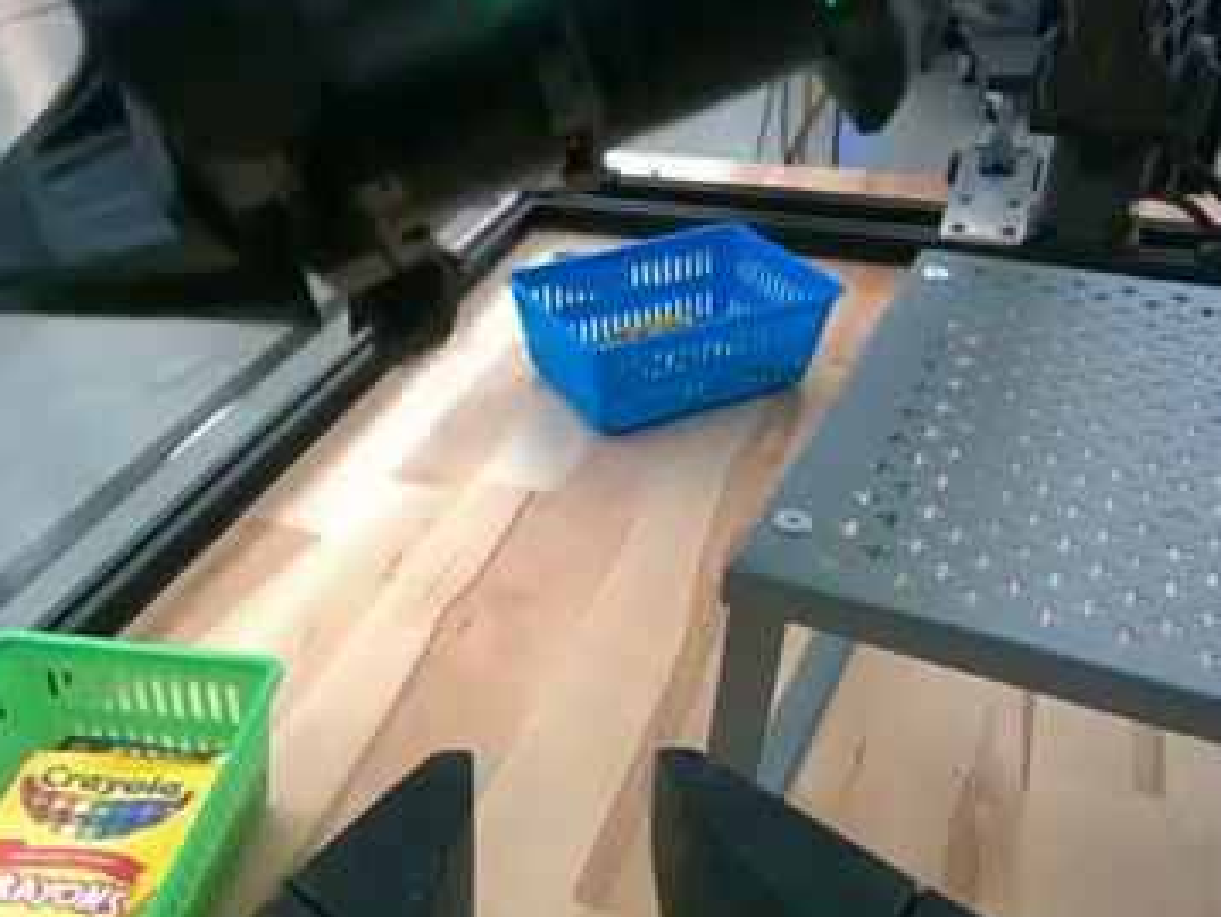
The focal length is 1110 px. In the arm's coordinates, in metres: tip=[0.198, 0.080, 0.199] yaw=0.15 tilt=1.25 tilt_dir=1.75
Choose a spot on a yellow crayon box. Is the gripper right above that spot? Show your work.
Yellow crayon box: pixel (69, 867)
Spot straight below the gripper: below the picture
Gap right in the picture ≈ -0.150 m
Gap up in the picture ≈ 0.140 m
Picture right, in the arm's axes = (cos(yaw), sin(yaw)) = (cos(0.15), sin(0.15)) = (0.989, 0.149)
Picture up, in the arm's axes = (-sin(yaw), cos(yaw)) = (-0.149, 0.989)
Move = gap right × picture right + gap up × picture up = -0.150 × (0.989, 0.149) + 0.140 × (-0.149, 0.989) = (-0.169, 0.116) m
Goal = tip + move = (0.198, 0.080) + (-0.169, 0.116) = (0.029, 0.196) m
Distance to move = √((-0.169)² + 0.116²) = 0.205 m
Lined up (within 0.02 m)? 0.205 ≥ 0.02, so no
